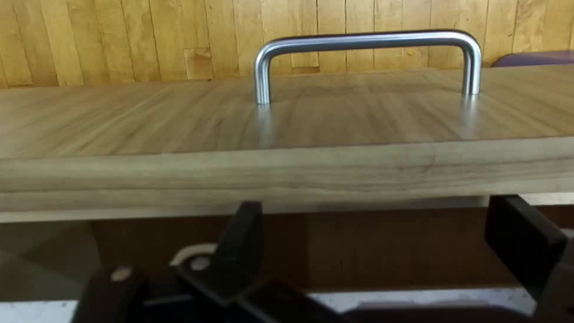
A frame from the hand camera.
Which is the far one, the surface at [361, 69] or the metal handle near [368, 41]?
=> The surface at [361, 69].
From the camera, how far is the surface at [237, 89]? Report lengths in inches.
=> 9.9 inches.
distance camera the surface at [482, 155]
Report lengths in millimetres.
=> 143 millimetres.
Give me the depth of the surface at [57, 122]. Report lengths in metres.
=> 0.194 metres.
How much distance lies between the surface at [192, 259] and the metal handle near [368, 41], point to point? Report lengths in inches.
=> 5.3 inches.
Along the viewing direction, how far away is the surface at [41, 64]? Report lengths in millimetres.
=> 945 millimetres.
